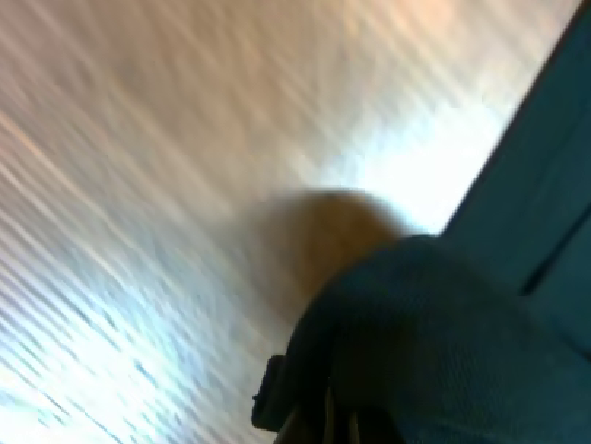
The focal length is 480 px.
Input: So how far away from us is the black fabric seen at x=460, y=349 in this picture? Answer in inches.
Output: Looks like 5.2 in.
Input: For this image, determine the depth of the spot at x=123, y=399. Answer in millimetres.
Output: 131 mm or so.
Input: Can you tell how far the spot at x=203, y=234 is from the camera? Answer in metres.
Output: Roughly 0.125 m from the viewpoint.
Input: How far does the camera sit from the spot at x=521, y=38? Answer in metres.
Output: 0.118 m from the camera.
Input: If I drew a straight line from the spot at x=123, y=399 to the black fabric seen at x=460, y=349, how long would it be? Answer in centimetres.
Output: About 9.4 cm apart.
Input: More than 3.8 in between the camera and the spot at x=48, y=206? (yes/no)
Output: yes
